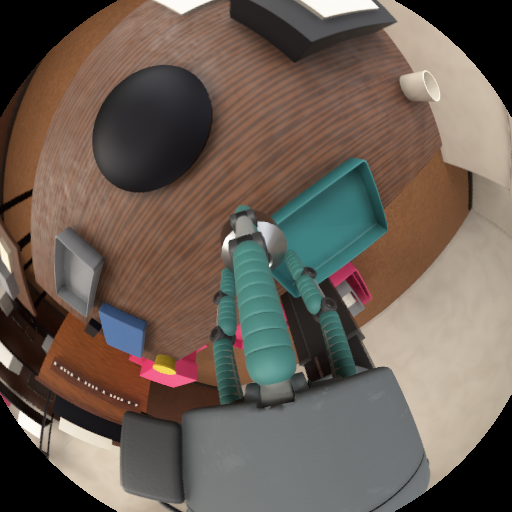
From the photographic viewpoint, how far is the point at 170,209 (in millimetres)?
318

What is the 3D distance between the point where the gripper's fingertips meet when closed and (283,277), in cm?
27.2

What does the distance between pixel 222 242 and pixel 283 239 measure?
0.06 metres

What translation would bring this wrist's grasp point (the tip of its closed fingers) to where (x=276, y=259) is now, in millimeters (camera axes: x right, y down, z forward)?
(21, 5, 1)

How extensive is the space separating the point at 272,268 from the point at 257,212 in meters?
0.06

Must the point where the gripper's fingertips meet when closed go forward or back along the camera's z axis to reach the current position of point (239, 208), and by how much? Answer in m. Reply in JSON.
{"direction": "back", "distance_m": 0.026}

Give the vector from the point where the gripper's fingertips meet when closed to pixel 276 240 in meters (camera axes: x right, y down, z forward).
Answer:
(0.020, -0.014, -0.008)

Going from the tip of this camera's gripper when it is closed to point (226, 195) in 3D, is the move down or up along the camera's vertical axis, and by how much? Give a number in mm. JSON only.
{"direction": "up", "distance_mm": 115}

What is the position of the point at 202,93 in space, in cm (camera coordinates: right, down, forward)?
(-8.9, -26.9, 19.2)

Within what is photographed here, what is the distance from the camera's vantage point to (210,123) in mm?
228

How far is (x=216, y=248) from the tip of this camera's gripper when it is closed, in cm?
22.3

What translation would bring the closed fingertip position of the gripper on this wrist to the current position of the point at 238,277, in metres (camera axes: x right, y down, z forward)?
(-0.007, 0.010, -0.107)

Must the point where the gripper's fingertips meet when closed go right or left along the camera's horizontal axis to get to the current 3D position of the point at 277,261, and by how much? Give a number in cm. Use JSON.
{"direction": "right", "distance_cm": 2.3}

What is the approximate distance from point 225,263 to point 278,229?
64mm

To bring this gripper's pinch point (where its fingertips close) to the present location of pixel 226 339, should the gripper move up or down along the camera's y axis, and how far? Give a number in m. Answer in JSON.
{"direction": "down", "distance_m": 0.067}

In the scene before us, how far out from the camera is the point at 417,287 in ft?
6.05

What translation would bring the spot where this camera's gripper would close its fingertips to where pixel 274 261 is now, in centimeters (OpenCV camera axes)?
(1.9, 0.7, -0.1)

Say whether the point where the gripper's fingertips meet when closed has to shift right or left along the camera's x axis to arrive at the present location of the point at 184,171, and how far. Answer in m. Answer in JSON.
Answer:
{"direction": "left", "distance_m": 0.126}

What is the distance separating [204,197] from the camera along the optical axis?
316 millimetres

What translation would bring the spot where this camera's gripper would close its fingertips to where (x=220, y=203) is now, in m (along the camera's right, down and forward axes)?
(-0.069, -0.101, 0.151)
